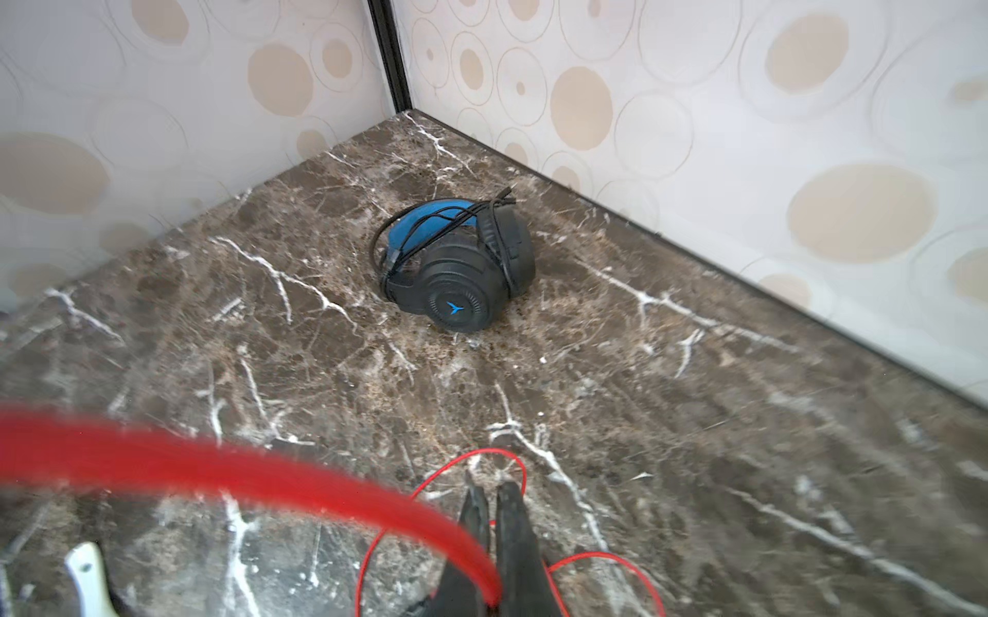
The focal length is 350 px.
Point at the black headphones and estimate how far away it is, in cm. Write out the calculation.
Location: (471, 238)
Endpoints: (377, 278), (533, 252)
Size in the image = sqrt((533 - 377)^2 + (278 - 252)^2) = 158 px
Real size: about 17.5 cm
Distance from the camera = focal length * real size / size in the image = 350 * 17.5 / 158 = 38.8 cm
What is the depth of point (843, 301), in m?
0.40
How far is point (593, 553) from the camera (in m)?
0.28
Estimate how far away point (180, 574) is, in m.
0.29
